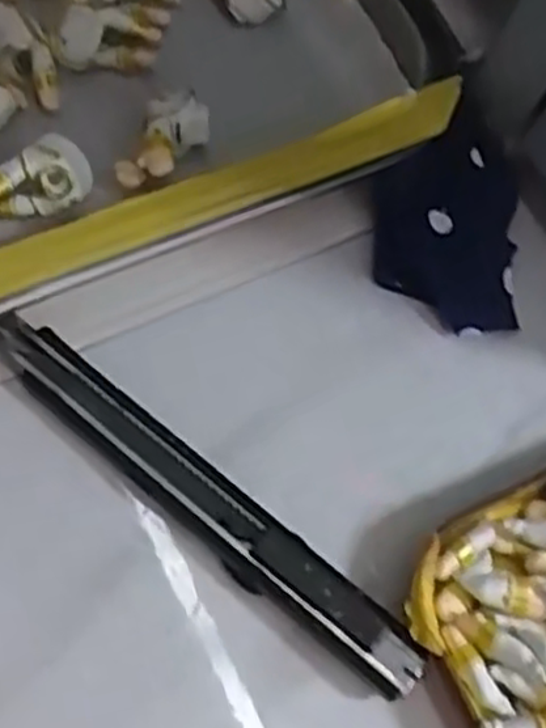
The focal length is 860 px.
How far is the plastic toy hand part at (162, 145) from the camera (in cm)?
24.2
